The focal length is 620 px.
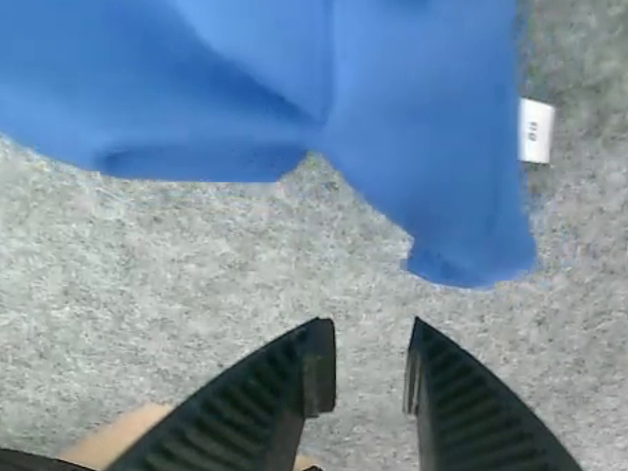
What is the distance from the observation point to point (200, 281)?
0.217 m

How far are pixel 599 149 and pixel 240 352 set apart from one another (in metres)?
0.143

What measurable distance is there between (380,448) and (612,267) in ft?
0.394

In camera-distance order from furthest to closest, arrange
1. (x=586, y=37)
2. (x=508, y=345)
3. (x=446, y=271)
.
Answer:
(x=508, y=345) > (x=446, y=271) > (x=586, y=37)

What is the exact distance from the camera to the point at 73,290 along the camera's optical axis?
228 millimetres

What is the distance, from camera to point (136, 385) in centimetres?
25.1

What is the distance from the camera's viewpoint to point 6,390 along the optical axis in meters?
0.260

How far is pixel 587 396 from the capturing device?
0.718 ft

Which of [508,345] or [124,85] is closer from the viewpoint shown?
[124,85]

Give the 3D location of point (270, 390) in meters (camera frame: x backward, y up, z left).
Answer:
(-0.110, -0.027, 0.007)

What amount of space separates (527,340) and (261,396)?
0.435 feet

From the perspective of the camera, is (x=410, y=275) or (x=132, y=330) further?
(x=132, y=330)

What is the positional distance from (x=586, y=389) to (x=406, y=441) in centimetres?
7.4

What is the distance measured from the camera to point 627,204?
6.94 inches

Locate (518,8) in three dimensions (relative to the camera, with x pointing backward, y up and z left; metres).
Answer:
(-0.153, 0.057, -0.052)

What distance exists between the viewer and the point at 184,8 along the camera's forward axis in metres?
0.158

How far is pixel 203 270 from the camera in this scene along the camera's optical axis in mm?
214

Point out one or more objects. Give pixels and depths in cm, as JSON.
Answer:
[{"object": "white tag", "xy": [536, 130], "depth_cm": 16.9}]
